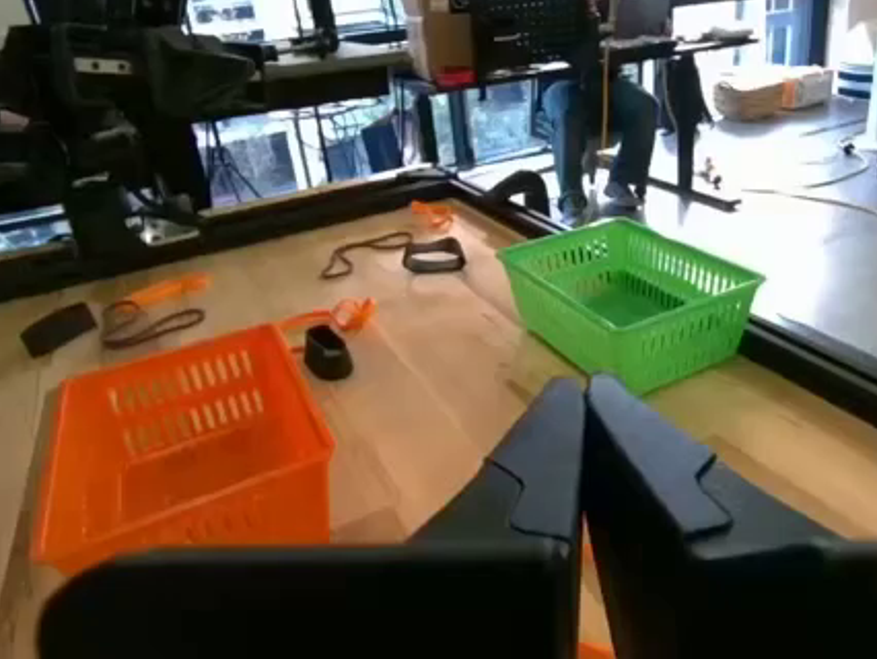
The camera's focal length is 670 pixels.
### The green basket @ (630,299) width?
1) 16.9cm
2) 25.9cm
1

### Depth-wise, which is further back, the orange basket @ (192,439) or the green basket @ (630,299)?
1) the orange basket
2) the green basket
2

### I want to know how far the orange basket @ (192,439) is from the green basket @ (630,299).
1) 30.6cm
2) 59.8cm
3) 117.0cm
1

